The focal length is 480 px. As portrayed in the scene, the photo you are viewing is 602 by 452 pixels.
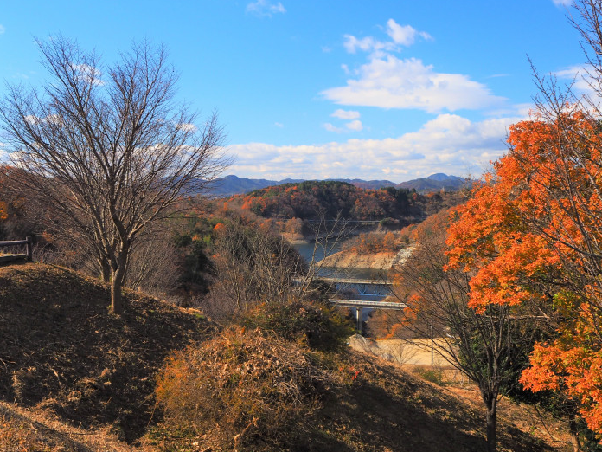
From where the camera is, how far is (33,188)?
42.1 feet

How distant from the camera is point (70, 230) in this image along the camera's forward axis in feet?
58.1

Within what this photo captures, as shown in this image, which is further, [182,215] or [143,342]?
[182,215]

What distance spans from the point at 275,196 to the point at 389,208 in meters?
13.6

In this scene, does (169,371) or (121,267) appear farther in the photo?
(121,267)

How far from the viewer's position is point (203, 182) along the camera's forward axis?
13.8 meters

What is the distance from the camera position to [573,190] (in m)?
4.40

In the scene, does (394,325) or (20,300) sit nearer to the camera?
(20,300)

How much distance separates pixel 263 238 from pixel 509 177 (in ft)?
49.7

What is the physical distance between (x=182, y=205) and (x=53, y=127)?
248 inches

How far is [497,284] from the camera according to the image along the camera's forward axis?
10.3m

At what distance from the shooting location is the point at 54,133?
496 inches

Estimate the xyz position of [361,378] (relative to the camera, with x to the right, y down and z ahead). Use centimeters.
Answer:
(174, 430, 1365)

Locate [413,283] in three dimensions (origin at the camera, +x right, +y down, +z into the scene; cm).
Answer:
(454, 231, 1925)

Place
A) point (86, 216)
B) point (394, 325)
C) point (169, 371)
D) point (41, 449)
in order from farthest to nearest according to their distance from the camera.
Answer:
point (394, 325)
point (86, 216)
point (169, 371)
point (41, 449)

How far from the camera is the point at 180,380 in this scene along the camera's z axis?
31.7 feet

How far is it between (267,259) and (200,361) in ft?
36.3

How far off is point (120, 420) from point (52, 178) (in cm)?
712

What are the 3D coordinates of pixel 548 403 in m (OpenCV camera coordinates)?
(7.27, 5.17, 13.94)

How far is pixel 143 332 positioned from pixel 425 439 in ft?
25.2

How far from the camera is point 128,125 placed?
1280 cm

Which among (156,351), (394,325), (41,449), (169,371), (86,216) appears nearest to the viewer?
(41,449)

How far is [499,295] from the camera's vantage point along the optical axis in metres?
9.78
